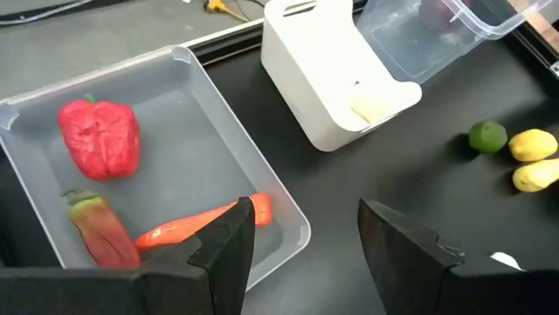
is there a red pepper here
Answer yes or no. Yes
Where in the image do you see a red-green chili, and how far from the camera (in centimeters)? (x=97, y=231), 25.9 cm
